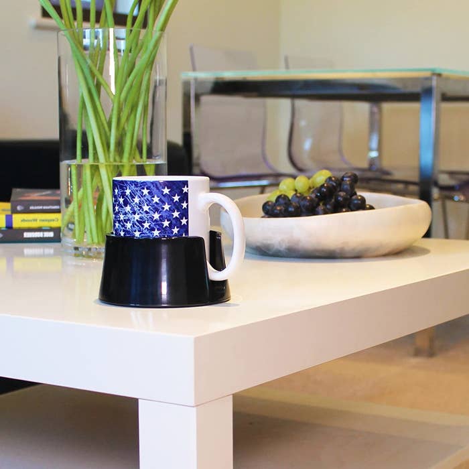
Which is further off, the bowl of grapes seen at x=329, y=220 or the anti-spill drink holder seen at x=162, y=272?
bowl of grapes
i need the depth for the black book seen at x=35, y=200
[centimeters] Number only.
177.1
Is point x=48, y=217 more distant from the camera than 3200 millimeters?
No
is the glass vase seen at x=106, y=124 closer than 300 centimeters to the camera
Yes
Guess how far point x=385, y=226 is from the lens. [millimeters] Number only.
1533
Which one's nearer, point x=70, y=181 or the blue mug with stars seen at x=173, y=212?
blue mug with stars seen at x=173, y=212
